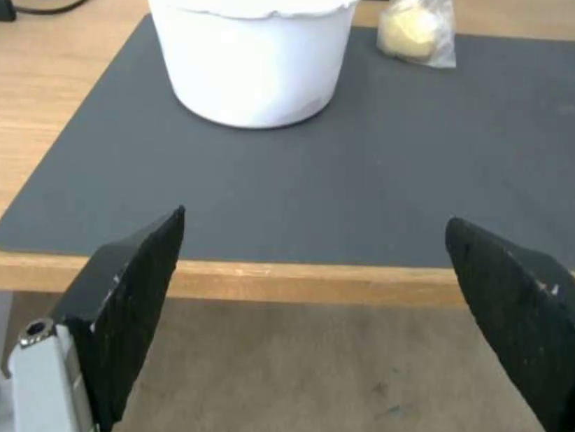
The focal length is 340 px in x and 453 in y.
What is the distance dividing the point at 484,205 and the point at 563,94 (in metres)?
0.26

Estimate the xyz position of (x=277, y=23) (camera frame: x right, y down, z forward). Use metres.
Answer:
(-0.008, -0.113, 0.272)

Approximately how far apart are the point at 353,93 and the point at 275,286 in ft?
0.75

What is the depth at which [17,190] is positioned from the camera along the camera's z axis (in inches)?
10.57

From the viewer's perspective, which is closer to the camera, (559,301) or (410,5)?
(559,301)

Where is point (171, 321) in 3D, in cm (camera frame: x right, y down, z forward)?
(-37.3, 25.1, 108.1)

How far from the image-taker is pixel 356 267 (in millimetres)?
239

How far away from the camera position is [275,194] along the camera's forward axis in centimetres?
27.9

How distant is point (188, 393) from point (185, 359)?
0.09 m

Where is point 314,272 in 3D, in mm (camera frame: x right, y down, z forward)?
(18, 29, 235)

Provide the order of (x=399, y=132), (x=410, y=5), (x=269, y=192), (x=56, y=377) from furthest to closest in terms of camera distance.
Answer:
(x=410, y=5)
(x=399, y=132)
(x=269, y=192)
(x=56, y=377)

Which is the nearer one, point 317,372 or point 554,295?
point 554,295

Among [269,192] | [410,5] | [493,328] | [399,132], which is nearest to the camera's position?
[493,328]

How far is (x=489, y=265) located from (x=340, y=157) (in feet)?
0.73

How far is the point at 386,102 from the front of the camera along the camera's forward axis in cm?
38.7

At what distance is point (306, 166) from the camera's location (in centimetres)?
30.6

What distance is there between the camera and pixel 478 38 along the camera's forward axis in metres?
0.54

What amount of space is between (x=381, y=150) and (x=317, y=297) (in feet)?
0.46

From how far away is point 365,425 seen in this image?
0.90 meters

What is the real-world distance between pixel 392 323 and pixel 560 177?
2.743 ft

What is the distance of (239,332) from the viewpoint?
41.51 inches

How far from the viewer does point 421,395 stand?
0.96m

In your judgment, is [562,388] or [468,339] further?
[468,339]
